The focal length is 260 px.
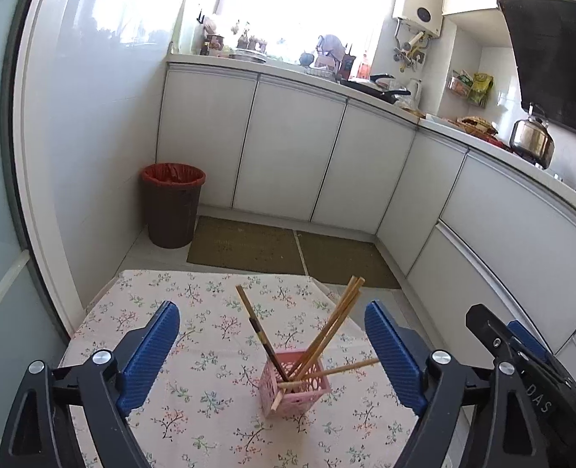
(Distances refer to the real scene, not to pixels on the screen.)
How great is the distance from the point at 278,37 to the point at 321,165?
0.970 metres

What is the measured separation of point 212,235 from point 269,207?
1.019 ft

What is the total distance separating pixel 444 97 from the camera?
1230 millimetres

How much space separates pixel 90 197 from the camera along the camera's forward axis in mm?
553

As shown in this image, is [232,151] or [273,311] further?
[232,151]

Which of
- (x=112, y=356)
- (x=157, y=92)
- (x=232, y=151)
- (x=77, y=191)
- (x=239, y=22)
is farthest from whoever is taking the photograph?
(x=239, y=22)

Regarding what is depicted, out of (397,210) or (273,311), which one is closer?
(273,311)

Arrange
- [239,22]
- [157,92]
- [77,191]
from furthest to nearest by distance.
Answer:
[239,22] → [157,92] → [77,191]

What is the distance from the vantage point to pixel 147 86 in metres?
0.731

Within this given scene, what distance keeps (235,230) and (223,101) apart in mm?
610

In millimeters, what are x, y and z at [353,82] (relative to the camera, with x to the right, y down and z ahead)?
(352, -786, 1155)

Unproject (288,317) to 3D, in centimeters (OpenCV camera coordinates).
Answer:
(0.2, 17.3, 52.1)

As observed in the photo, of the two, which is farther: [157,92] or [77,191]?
[157,92]

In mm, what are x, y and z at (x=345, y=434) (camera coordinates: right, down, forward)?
(98, 323, 320)

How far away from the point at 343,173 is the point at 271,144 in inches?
14.65

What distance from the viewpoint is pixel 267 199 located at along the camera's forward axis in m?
1.247

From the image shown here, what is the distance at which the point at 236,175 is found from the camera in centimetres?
116.2

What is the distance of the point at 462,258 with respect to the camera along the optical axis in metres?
0.788

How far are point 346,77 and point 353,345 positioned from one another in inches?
61.06

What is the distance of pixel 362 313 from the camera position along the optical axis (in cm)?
97.5

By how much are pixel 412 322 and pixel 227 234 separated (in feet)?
3.056

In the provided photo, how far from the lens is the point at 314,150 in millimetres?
1134

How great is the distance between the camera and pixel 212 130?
1027 millimetres
